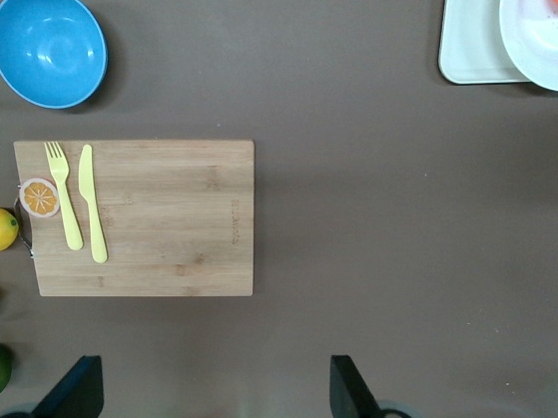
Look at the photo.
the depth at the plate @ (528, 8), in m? 0.494
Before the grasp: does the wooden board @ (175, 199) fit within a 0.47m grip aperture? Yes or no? yes
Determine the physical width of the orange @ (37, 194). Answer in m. 0.054
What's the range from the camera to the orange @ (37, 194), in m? 0.542
